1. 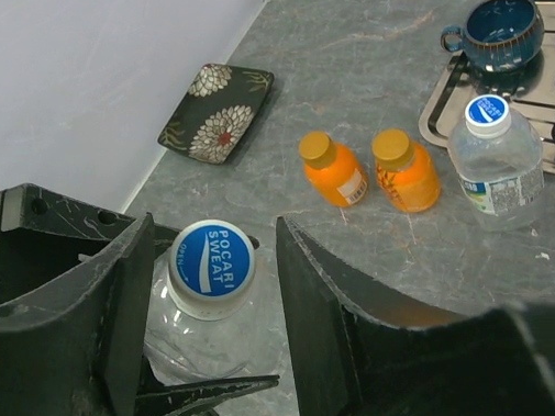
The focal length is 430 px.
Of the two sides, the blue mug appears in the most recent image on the right.
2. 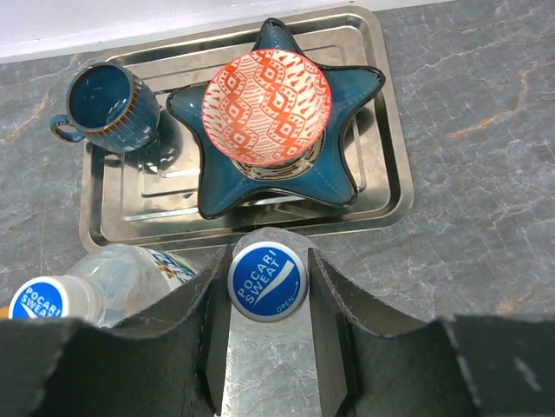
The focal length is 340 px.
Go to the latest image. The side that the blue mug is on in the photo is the left.
